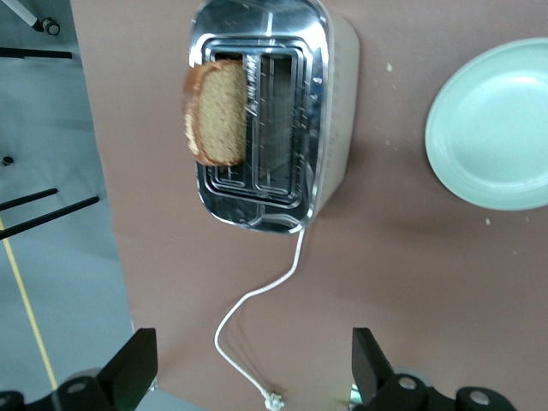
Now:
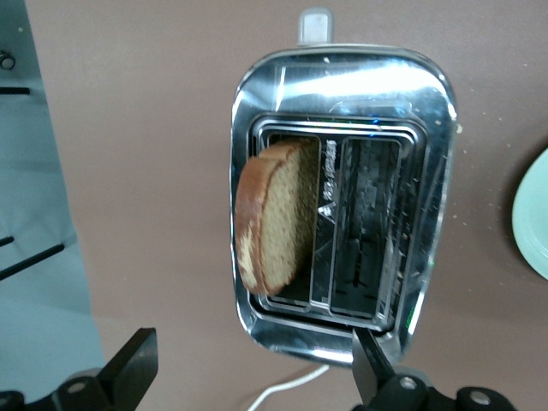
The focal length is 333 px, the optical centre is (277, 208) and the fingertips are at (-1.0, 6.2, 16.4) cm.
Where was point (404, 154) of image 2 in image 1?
[296, 63]
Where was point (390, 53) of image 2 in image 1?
out of view
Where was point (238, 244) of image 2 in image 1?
[184, 119]
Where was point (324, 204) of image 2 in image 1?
[248, 101]
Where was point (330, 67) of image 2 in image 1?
[245, 0]
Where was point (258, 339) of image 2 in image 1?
[212, 211]
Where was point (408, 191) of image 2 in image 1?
[302, 91]
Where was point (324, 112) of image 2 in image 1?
[245, 33]
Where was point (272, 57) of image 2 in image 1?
out of view
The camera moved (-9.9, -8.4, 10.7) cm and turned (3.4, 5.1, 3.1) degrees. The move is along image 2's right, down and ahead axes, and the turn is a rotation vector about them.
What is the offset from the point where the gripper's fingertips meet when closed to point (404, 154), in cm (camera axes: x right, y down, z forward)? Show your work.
Same point in image 1: (296, 63)
Lens distortion: small
Corrected for the turn = (296, 63) rotated by (-3.4, -5.1, -3.1) degrees = (259, 86)
Disparity in x = 259 − 404 = -145 px
Pixels from centre = 259 − 277 = -18 px
Depth = (focal length × move right − pixels from centre × move ahead) ÷ disparity = (333 × (-9.9) − (-18) × 10.7) ÷ (-145) = (-3296.7 − (-192.6)) ÷ (-145) = -3104.1 ÷ (-145) = 21.4 cm
Right of the camera = (x − centre x) × depth ÷ focal length = (404 − 277) × 21.4 ÷ 333 = 8.2 cm
Down from the camera = (y − centre y) × depth ÷ focal length = (154 − 208) × 21.4 ÷ 333 = -3.5 cm
From the fingertips = (right, down, depth) − fingertips = (8.2, -3.5, 21.4) − (-1.0, 6.2, 16.4) = (9.2, -9.7, 5.0) cm
Between the fingers? no
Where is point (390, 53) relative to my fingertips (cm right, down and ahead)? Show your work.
Same point in image 1: out of view, so can't triangulate
Estimated depth ≈ 19.8 cm
Right of the camera = (x − centre x) × depth ÷ focal length = (390 − 277) × 19.8 ÷ 333 = 6.7 cm
Down from the camera = (y − centre y) × depth ÷ focal length = (53 − 208) × 19.8 ÷ 333 = -9.2 cm
From the fingertips = (right, down, depth) − fingertips = (6.7, -9.2, 19.8) − (-1.0, 6.2, 16.4) = (7.7, -15.4, 3.4) cm
Between the fingers? no
